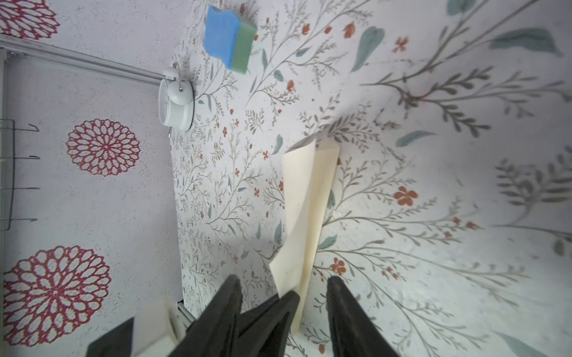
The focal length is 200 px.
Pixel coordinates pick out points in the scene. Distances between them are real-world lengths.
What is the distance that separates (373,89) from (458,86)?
0.053 metres

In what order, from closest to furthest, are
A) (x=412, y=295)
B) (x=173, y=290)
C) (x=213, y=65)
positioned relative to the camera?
(x=412, y=295), (x=213, y=65), (x=173, y=290)

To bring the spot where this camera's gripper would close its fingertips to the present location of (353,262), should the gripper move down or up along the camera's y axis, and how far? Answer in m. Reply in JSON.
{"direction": "down", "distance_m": 0.023}

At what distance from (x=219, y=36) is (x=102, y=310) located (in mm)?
727

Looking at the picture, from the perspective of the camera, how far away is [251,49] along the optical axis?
0.286 meters

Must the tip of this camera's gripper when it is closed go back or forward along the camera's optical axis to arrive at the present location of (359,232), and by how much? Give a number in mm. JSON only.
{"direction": "forward", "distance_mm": 79}

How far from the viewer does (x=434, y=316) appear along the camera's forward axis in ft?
0.441

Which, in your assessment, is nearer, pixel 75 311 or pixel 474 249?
pixel 474 249

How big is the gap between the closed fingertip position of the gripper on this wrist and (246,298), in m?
0.275

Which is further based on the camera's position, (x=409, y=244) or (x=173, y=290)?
(x=173, y=290)

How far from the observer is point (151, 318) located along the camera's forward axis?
0.126 meters

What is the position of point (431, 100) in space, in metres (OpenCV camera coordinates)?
(0.097, -0.045, 0.132)

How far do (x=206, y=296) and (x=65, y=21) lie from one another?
0.718 metres

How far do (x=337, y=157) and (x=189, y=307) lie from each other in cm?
61.9

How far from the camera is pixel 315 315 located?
213 millimetres

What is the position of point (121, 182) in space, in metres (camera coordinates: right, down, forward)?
(-0.512, 0.025, 0.624)

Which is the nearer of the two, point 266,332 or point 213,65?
point 266,332

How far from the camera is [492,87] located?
4.36 inches

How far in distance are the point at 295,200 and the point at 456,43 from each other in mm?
170

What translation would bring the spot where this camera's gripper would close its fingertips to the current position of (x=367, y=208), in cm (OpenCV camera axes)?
(7.0, -2.3, 7.3)

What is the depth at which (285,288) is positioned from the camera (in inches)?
7.38

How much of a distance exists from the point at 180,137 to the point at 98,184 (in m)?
0.281

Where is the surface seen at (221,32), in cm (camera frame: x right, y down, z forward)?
(-9.0, -18.8, 28.3)

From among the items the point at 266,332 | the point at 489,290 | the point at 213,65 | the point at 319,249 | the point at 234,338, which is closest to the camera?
the point at 234,338

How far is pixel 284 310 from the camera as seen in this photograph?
179mm

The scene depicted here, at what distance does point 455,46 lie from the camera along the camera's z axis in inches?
4.79

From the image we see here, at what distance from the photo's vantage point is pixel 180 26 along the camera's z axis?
53.7 centimetres
